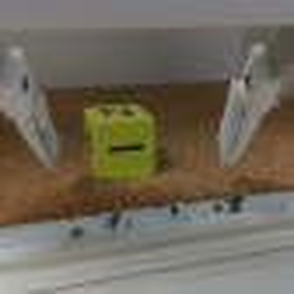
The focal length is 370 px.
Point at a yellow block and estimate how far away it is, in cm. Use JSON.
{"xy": [120, 141], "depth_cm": 19.8}
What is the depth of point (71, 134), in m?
0.277
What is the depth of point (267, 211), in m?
0.201
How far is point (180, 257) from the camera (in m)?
0.163
